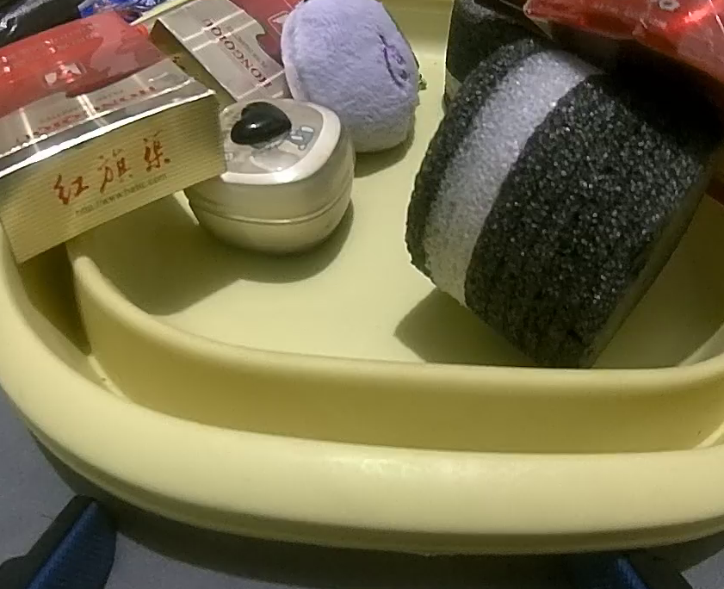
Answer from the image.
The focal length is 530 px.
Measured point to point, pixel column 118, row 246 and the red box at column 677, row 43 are 5.4 inches apart.
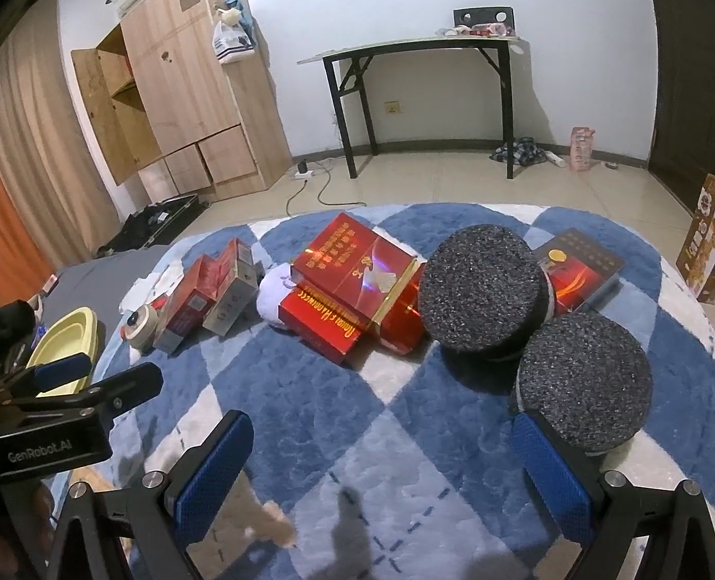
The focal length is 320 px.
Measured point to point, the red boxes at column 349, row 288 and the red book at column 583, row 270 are 6.2 inches apart.
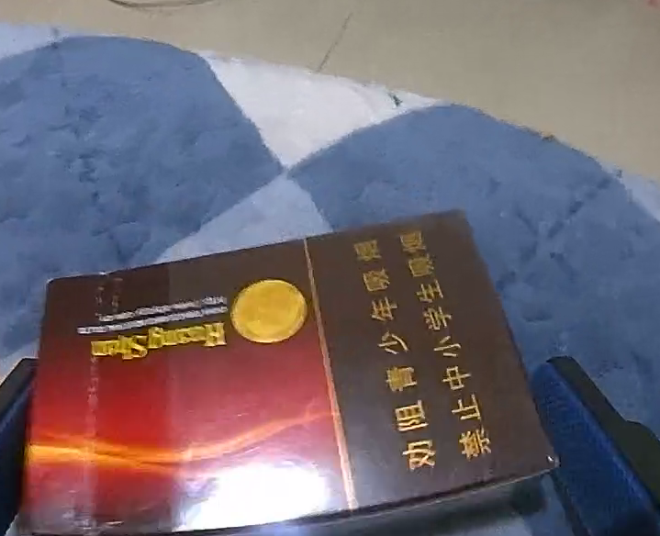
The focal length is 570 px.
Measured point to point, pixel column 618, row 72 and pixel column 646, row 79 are 3.0 inches apart.
